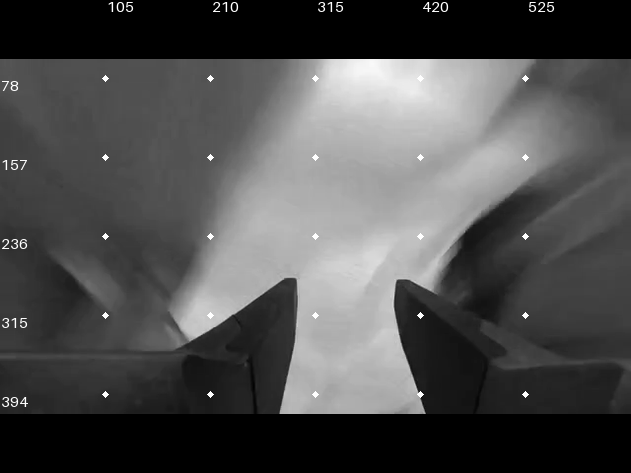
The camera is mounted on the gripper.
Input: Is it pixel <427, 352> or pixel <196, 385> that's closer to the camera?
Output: Pixel <196, 385>.
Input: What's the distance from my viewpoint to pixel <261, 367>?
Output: Approximately 2.6 inches.
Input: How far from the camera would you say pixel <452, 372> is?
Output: Approximately 2.7 inches.
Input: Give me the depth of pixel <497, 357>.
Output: Approximately 2.3 inches.
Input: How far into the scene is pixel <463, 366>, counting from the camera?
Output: Approximately 2.5 inches.
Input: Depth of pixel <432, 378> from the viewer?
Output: Approximately 3.1 inches.
